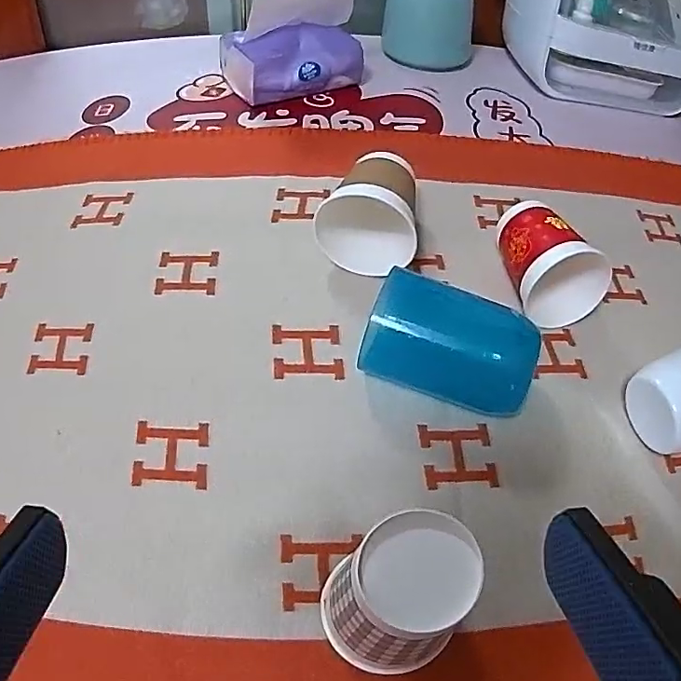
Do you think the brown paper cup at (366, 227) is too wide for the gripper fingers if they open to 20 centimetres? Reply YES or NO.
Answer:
NO
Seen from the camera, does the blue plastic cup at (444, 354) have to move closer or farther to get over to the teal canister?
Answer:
farther
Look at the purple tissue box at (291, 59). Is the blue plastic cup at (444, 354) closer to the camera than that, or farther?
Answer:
closer
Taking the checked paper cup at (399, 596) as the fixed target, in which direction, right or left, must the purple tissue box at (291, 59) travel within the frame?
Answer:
right
